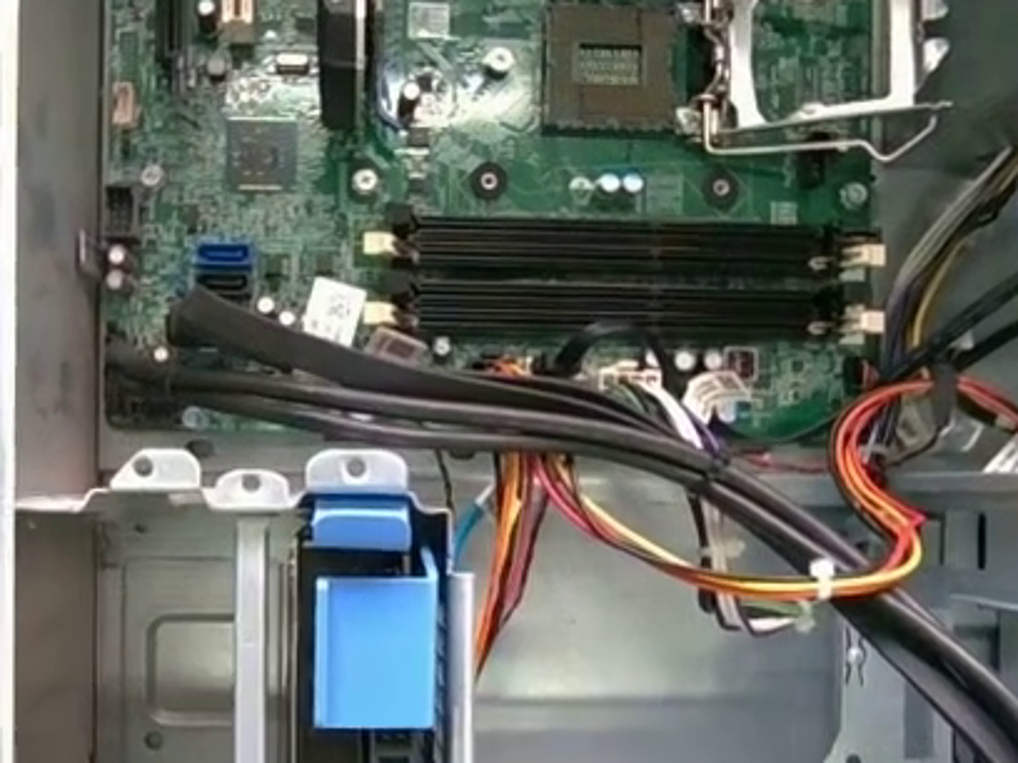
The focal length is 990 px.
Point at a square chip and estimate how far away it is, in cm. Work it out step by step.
Position in the image: (263, 148)
Opposite edges: (228, 155), (298, 155)
Apparent size = 298 - 228 = 70 px
Real size ≈ 2.2 cm
Distance = focal length · real size / apparent size = 990 · 2.2 / 70 = 31.1 cm
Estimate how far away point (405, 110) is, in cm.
30.8
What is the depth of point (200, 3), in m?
0.299
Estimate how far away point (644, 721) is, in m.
0.334
